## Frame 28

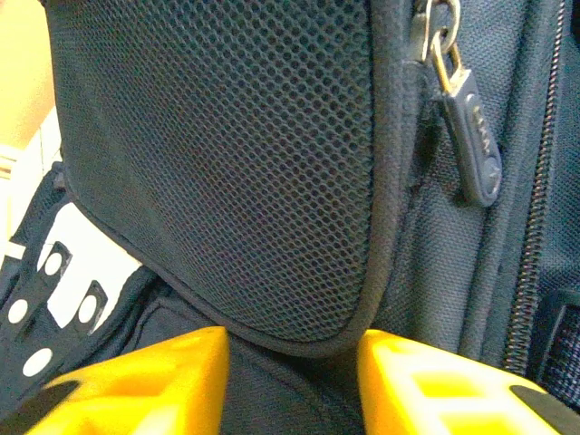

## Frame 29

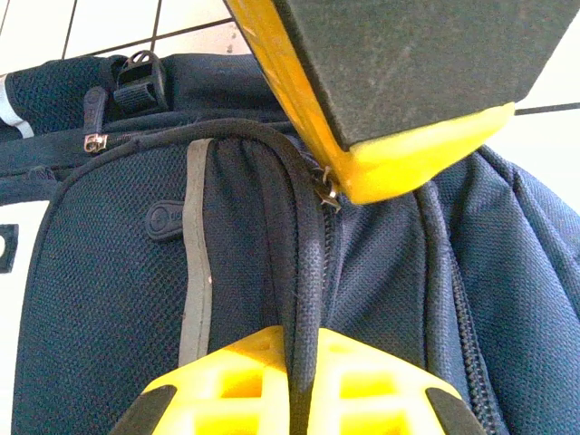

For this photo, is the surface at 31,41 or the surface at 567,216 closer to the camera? The surface at 567,216 is closer to the camera.
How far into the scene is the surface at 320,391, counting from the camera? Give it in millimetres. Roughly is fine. It's about 63 mm away.
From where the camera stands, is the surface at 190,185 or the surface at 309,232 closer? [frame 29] The surface at 309,232 is nearer.
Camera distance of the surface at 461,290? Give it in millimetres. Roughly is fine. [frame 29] 112 mm.
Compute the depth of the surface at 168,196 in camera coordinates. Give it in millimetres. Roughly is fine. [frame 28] Looks like 104 mm.
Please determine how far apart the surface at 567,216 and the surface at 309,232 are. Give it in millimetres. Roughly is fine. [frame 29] About 106 mm apart.
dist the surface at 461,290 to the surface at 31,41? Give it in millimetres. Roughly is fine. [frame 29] Roughly 421 mm.
